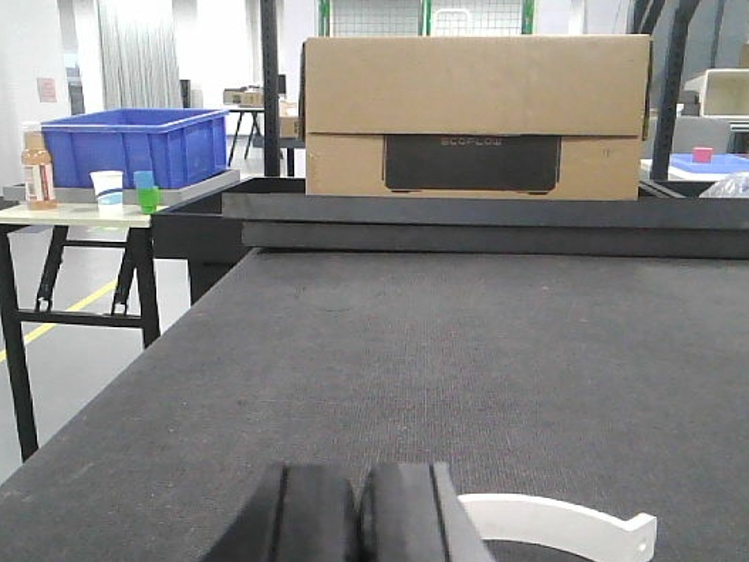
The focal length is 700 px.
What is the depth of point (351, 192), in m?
1.043
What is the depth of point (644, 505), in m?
0.400
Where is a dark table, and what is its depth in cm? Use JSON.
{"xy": [475, 357], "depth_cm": 62.1}
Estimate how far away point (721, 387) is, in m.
0.557
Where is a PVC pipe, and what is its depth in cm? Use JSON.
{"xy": [560, 524], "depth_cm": 36.3}
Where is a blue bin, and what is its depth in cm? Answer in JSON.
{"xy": [134, 147], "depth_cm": 158.9}
